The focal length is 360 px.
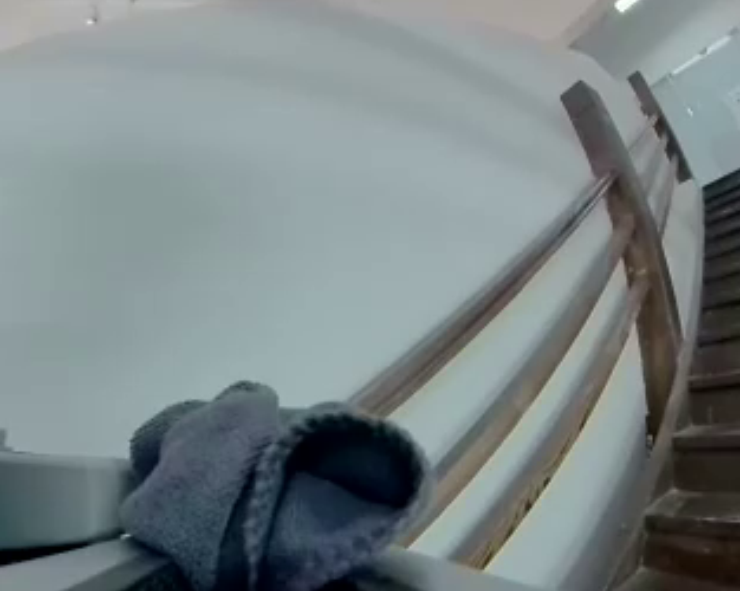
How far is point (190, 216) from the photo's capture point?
0.546 meters

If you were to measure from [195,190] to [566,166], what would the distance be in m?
1.311

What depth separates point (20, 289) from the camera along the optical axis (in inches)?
14.37

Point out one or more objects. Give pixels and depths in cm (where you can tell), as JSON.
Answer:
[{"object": "cloth", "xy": [273, 469]}, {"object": "handrail", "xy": [497, 303], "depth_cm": 71.3}]

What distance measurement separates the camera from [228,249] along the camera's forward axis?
561mm

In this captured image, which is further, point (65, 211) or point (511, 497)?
point (511, 497)

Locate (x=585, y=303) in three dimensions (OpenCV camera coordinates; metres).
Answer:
(0.567, 0.007, 0.942)

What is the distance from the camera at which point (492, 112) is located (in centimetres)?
117.3

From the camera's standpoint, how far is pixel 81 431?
0.352m

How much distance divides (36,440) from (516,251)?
3.576ft

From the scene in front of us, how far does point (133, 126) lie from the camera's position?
0.548m

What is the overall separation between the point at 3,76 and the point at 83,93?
20.2 centimetres

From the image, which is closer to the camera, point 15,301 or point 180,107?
point 15,301

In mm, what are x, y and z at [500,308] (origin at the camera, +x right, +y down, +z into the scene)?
(252, 21, 714)

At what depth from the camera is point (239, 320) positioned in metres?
0.531

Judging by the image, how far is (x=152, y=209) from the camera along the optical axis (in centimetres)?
51.6

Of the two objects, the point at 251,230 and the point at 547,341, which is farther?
the point at 547,341

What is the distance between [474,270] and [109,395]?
0.772m
